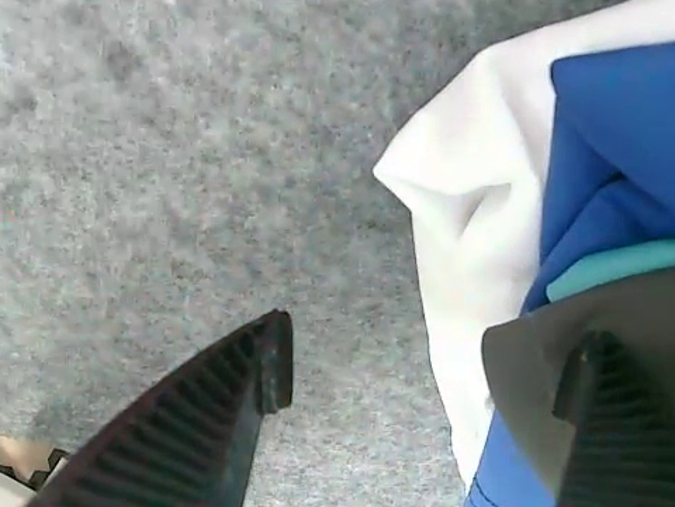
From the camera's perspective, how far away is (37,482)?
272 millimetres

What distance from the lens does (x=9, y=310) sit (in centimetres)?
21.8

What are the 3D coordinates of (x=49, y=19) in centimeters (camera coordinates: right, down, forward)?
(-7.4, -6.0, 16.2)

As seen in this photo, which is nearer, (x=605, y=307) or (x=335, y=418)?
(x=605, y=307)

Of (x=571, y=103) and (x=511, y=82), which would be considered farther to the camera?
(x=511, y=82)

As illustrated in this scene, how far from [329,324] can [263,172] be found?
0.184ft

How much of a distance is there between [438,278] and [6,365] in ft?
0.527

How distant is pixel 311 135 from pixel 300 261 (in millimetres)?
41

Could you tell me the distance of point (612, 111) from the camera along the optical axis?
0.351 feet

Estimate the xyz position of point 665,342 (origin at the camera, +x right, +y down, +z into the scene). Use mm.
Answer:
(56, 15, 109)

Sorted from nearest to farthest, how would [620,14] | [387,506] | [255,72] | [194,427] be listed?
[194,427] → [620,14] → [255,72] → [387,506]

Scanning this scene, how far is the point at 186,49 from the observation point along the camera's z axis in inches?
6.38

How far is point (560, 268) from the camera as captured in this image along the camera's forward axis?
0.131m

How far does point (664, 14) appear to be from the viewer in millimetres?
130

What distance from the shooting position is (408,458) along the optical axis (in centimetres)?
23.5

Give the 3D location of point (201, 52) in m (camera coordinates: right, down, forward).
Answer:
(-0.035, -0.052, 0.162)

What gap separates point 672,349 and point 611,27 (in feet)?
0.222

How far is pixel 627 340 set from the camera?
0.113 m

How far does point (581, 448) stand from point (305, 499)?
0.182m

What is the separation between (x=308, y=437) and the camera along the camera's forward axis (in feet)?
0.771

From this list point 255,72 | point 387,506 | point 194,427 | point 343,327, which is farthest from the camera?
point 387,506

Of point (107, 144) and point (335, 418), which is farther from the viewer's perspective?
point (335, 418)

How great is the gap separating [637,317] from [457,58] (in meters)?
0.077
